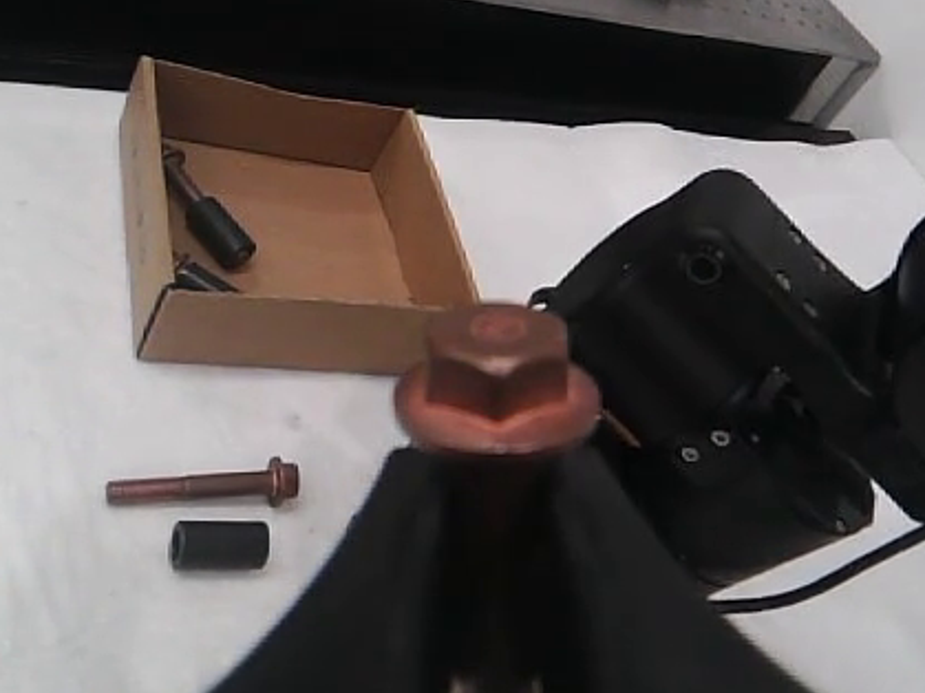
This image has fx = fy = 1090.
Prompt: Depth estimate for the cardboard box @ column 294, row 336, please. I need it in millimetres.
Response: Approximately 478 mm.

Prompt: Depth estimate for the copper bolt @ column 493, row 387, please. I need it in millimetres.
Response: Approximately 100 mm.

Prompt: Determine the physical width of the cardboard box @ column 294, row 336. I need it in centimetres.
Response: About 15.8 cm, judging by the image.

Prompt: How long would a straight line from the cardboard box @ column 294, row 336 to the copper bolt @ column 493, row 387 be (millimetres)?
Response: Approximately 388 mm.

